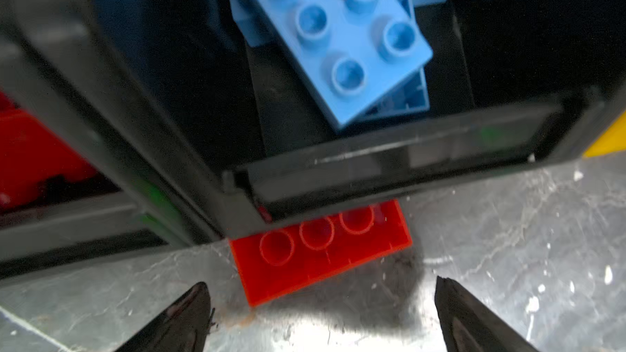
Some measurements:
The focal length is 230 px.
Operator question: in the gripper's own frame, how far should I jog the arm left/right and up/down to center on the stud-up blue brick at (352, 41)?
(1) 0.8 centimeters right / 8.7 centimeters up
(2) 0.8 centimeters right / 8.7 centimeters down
1
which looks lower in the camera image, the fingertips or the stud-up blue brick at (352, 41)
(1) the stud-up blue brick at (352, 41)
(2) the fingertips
2
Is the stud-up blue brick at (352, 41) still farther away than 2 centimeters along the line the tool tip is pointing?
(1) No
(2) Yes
1
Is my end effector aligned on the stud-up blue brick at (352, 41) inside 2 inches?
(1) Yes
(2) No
2
